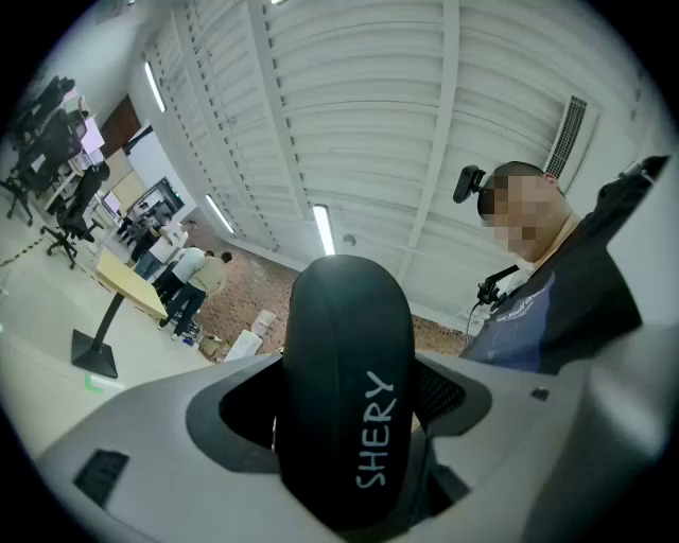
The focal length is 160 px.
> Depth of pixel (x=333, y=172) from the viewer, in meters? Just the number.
1.797
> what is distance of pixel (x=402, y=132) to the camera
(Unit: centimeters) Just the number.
115.4
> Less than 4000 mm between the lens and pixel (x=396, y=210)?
yes
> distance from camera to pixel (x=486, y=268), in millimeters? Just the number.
1784
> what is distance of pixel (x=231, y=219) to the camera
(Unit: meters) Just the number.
4.017
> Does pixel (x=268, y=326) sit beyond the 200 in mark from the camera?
no
